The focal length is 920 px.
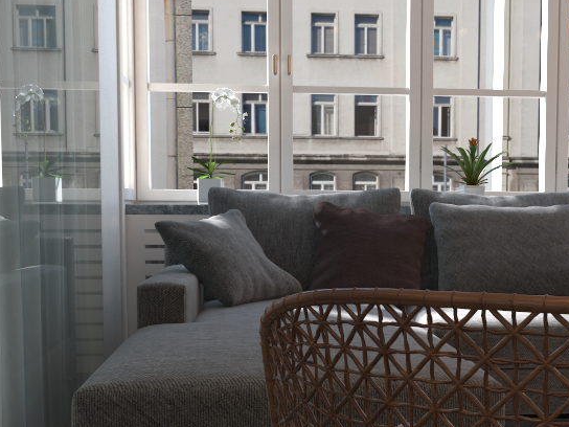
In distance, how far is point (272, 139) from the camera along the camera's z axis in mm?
4533

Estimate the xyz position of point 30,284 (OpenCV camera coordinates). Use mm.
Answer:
(-658, 187, 2468)

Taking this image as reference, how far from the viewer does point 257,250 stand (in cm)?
365

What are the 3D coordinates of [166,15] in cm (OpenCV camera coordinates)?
(-745, -1263, 6127)

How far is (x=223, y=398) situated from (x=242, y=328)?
0.71 meters

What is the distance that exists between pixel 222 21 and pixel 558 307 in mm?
62197

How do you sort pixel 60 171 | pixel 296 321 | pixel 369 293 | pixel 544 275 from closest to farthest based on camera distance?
pixel 369 293 → pixel 296 321 → pixel 60 171 → pixel 544 275

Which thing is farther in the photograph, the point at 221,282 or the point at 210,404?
the point at 221,282

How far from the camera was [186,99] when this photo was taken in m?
61.3

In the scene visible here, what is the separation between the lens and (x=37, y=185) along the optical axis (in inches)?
101

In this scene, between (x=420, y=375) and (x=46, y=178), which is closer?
(x=420, y=375)

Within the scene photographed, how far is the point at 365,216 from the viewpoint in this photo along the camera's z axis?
3.81 metres

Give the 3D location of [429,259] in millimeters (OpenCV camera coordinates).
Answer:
(609, 191, 3854)

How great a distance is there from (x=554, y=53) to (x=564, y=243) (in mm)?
1245

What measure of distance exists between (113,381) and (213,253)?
139 centimetres

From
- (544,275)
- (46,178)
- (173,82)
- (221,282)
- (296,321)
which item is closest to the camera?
(296,321)

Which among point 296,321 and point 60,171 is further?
point 60,171

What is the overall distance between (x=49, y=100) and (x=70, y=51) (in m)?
0.37

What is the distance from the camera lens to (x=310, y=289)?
3.66 meters

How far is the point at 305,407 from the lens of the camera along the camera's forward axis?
1.00 metres

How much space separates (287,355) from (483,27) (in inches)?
2286

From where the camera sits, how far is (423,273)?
3.84m

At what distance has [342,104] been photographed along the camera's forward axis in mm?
59699
